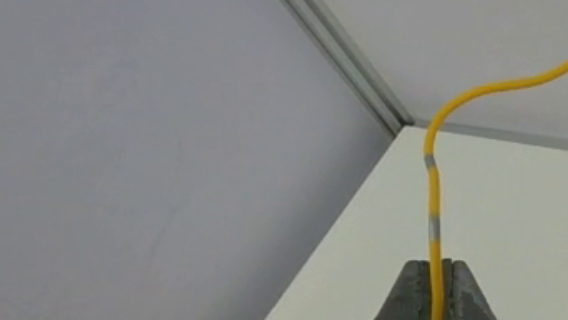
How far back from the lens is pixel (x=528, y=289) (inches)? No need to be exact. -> About 25 in
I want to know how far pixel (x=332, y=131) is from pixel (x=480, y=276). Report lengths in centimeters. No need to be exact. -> About 31 cm
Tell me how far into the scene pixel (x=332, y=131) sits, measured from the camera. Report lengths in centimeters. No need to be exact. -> About 92 cm
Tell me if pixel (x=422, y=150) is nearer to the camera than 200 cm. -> Yes
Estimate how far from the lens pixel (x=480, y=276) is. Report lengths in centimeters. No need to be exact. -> About 68 cm
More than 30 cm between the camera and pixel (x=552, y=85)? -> Yes
